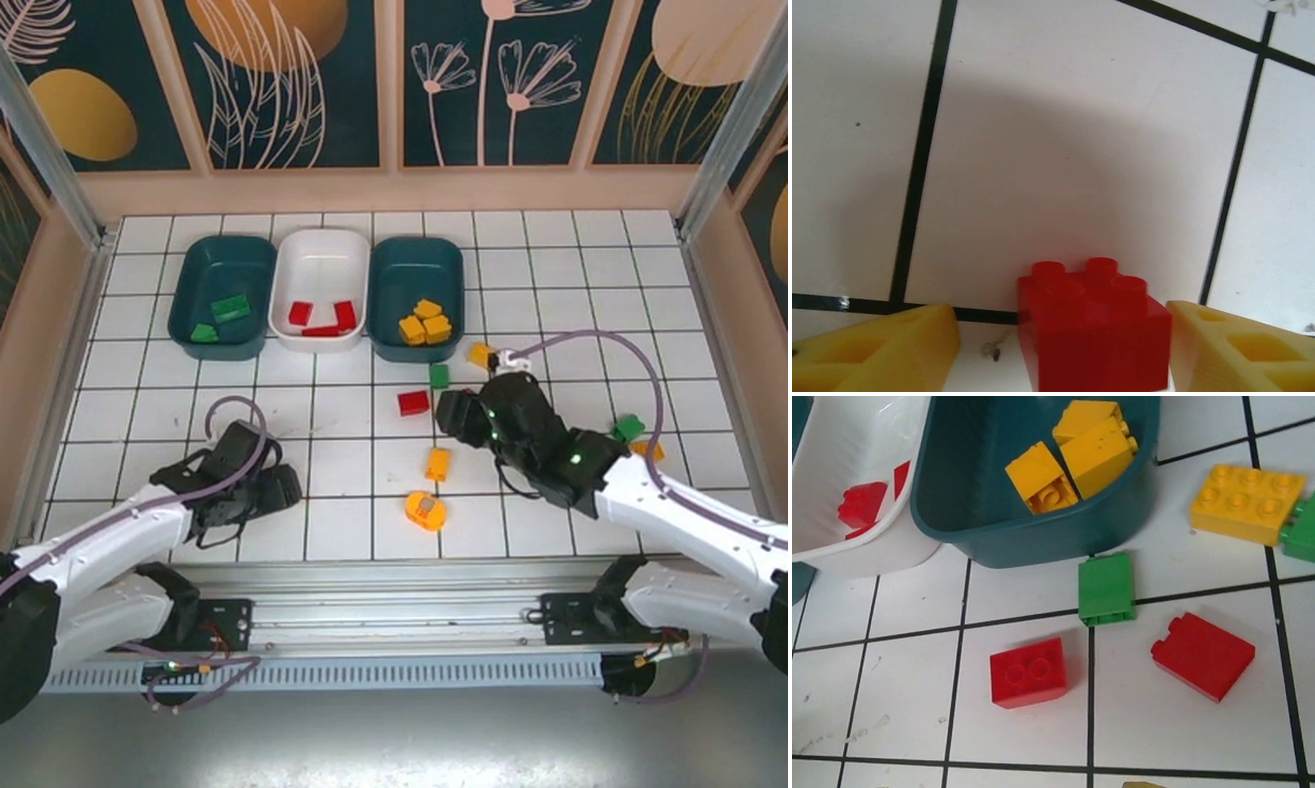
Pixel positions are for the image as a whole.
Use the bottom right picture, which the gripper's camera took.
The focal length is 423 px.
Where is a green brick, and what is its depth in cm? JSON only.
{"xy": [1106, 588], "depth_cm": 25.2}
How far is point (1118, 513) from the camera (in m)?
0.236
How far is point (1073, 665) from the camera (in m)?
0.264
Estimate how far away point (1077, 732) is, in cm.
24.9
